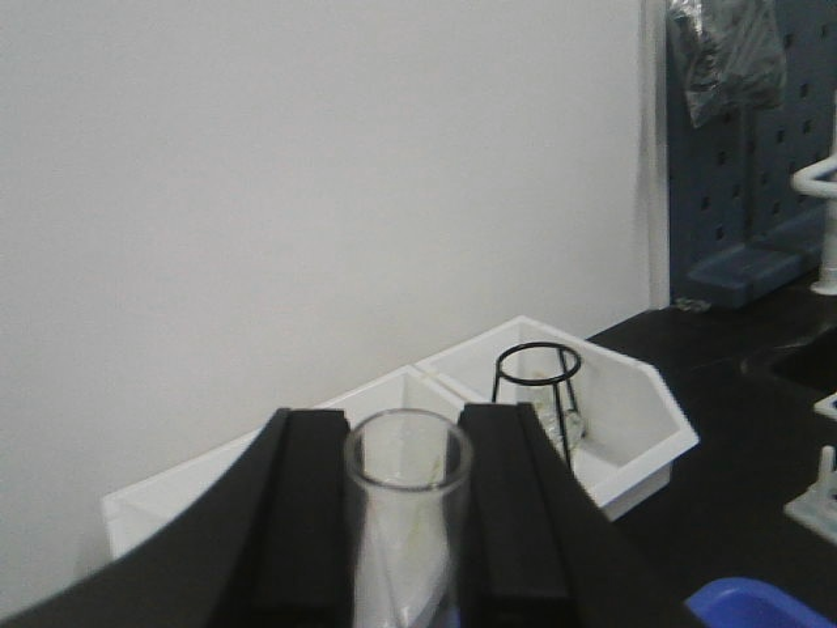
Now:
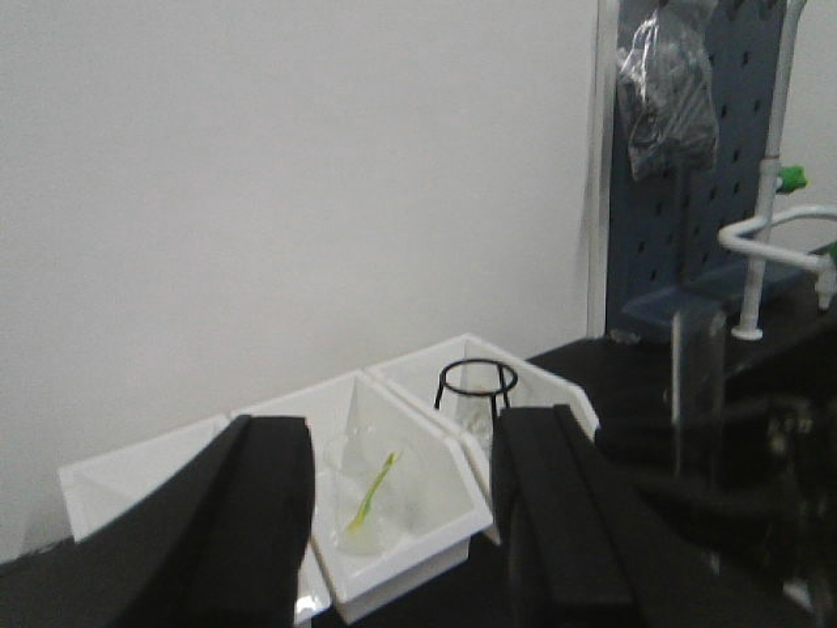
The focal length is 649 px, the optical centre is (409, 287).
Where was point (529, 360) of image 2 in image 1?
[590, 339]
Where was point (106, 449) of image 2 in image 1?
[148, 471]
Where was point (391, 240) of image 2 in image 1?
[429, 221]
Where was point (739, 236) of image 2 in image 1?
[815, 178]
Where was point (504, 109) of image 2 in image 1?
[541, 65]
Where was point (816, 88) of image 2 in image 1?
out of view
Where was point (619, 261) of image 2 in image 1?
[682, 220]
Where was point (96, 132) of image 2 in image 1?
[99, 135]
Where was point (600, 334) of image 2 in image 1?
[666, 304]
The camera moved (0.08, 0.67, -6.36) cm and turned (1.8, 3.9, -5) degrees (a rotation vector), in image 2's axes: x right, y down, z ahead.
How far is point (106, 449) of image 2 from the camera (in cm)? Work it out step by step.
Match in image 1: (148, 471)
Lens distortion: small
With the camera's turn undone = (148, 471) rotated by (-1.8, -3.9, 5) degrees = (76, 473)
Parallax in x = 76 - 106 = -30 px
Pixels from centre = 76 - 409 = -333 px
Depth = (focal length * move right - pixels from centre * move ahead) / parallax = (649 * 0.08 - (-333) * (-6.36)) / (-30) = (51.92 - 2117.88) / (-30) = -2065.96 / (-30) = 68.9 cm
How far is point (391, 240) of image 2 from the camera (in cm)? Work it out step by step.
Match in image 1: (429, 221)
Lens distortion: small
With the camera's turn undone = (429, 221) rotated by (-1.8, -3.9, 5) degrees = (390, 242)
Parallax in y = 242 - 240 = 2 px, too small to triangulate
Depth ~ 81.0 cm
